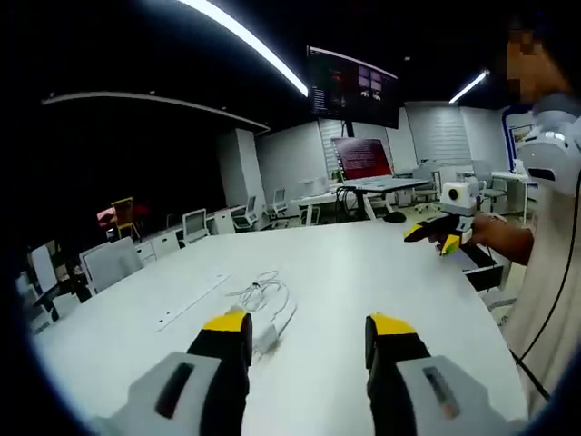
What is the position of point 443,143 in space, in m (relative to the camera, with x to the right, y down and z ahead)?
(3.401, -2.001, 3.485)

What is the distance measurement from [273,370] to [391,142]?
491.6 centimetres

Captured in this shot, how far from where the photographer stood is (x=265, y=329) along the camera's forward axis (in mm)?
237

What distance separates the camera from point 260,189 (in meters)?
4.35

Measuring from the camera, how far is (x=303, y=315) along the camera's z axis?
0.974 feet

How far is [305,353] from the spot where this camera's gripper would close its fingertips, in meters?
0.15

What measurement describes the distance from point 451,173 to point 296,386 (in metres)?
5.09

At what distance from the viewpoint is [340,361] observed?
18.9 cm

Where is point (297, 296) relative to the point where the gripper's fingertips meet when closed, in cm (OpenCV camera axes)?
(-1.2, 9.0, 23.3)

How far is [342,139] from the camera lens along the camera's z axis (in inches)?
34.50

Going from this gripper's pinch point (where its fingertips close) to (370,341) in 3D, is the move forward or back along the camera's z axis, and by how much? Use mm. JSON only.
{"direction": "back", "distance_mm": 39}

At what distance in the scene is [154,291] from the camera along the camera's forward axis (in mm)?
441

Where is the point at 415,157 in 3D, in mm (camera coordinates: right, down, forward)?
(2698, -1637, 3927)

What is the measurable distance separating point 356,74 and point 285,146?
168.38 inches

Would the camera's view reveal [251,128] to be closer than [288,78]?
No

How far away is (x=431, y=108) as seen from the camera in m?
3.37

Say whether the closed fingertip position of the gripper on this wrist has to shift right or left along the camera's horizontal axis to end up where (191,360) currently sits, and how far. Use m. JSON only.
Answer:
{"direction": "left", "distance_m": 0.041}

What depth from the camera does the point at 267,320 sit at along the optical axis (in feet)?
0.97

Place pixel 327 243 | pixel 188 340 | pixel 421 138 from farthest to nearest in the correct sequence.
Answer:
1. pixel 421 138
2. pixel 327 243
3. pixel 188 340

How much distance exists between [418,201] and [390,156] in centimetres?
129.2

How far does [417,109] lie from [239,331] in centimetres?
532.4

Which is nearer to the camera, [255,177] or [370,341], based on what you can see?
[370,341]

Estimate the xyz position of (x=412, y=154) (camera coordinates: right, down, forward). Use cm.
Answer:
(263.1, -170.3, 393.7)

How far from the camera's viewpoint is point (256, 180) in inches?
166.93

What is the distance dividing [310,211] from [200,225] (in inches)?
61.54

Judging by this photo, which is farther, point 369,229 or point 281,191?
point 281,191

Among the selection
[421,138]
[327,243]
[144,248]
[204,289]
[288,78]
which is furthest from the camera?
[421,138]
